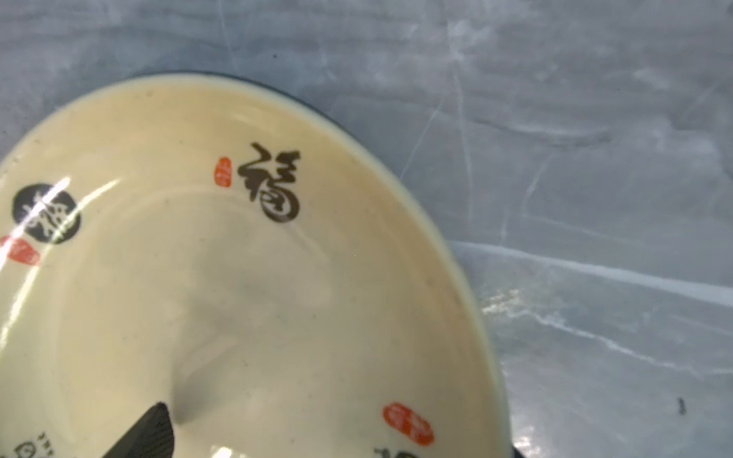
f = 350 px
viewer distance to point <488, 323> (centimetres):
11.3
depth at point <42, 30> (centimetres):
10.4
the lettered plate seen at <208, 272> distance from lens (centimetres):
9.6
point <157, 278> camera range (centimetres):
9.7
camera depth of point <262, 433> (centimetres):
10.1
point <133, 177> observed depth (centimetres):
8.8
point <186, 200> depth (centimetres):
9.1
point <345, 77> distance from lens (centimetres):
10.5
